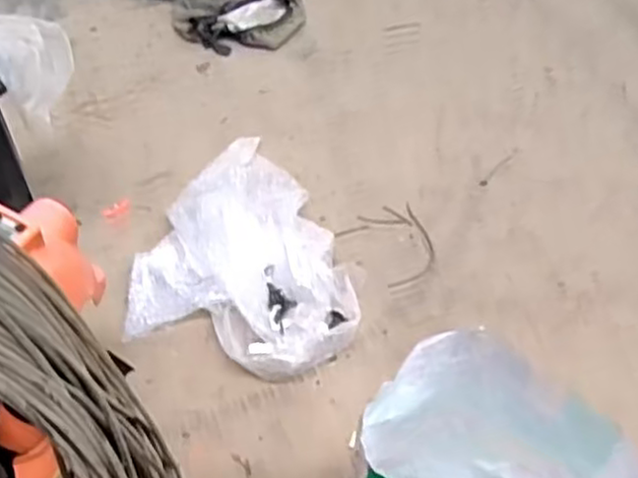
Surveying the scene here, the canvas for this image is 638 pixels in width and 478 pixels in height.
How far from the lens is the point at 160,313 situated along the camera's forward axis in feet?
3.486

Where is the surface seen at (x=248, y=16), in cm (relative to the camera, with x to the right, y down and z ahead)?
(-16.9, -51.8, 172.6)

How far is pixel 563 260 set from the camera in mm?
1151

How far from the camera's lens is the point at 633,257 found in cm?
114.6

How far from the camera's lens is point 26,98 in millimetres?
1006

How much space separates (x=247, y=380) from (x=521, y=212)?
0.545 metres

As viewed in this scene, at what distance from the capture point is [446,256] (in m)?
1.164

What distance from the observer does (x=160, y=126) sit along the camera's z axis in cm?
146.1

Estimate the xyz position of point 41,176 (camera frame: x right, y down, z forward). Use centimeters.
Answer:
(-51.5, -11.6, 131.6)

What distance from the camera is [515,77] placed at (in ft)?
5.079

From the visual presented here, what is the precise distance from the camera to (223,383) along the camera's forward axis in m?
0.982

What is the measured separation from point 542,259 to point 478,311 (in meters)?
0.151

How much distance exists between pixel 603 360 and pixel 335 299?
37.1cm

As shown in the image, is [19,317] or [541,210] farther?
[541,210]

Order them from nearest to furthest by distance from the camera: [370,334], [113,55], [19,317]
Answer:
[19,317] < [370,334] < [113,55]

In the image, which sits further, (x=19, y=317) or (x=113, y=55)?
(x=113, y=55)

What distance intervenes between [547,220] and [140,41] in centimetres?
102.0

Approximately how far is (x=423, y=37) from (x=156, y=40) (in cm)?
61.0

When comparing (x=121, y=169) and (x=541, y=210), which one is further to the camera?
(x=121, y=169)

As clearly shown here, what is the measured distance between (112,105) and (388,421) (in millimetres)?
1026

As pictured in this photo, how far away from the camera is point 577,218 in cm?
121.9

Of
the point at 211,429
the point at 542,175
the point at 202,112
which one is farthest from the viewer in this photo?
the point at 202,112

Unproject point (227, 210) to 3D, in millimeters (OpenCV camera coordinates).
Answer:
(-147, -44, 1156)
